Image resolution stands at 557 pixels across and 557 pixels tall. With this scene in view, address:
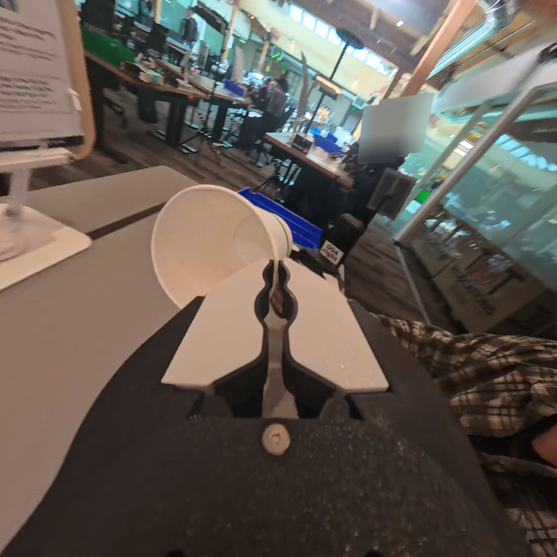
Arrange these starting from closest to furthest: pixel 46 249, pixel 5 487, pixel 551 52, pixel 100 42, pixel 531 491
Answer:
pixel 5 487 → pixel 531 491 → pixel 46 249 → pixel 100 42 → pixel 551 52

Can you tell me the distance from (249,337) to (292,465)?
3.8 centimetres

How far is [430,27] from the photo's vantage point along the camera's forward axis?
9.816ft

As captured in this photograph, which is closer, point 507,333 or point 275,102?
point 507,333

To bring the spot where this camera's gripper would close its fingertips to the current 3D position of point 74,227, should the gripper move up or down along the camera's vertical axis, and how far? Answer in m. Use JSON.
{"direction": "up", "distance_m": 0.092}

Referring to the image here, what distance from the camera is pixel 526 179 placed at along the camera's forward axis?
7.801 ft

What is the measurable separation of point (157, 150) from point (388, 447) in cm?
340.0

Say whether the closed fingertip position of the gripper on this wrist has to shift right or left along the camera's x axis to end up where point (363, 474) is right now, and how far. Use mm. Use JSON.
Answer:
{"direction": "right", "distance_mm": 17}

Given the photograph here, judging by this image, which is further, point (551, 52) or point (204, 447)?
point (551, 52)

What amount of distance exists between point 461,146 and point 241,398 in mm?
5766

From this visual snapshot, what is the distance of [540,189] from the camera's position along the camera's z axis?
7.126 ft

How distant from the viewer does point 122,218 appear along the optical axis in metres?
0.541

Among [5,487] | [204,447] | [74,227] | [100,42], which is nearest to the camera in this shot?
[204,447]

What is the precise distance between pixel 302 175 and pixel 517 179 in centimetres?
244.5

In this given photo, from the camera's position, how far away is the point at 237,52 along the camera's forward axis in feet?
12.054

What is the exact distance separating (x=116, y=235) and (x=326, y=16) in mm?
6910

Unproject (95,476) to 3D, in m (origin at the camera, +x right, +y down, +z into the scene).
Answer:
(-0.036, 0.039, 0.046)

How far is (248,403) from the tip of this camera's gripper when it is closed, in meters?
0.298

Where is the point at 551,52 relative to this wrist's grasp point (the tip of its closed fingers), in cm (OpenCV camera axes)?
(312.8, -257.6, 252.9)

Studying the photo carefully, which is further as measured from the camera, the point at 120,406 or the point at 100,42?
the point at 100,42

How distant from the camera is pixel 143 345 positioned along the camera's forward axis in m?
0.074

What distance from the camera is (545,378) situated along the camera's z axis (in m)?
0.331

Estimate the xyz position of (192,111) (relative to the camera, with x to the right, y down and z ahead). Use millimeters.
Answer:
(-1569, -3040, 4248)

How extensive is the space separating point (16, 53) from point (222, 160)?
139.11 inches

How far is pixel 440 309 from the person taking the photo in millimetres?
2864

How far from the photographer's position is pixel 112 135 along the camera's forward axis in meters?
2.502

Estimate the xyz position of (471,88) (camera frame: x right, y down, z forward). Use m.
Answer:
(3.592, -3.532, 4.341)
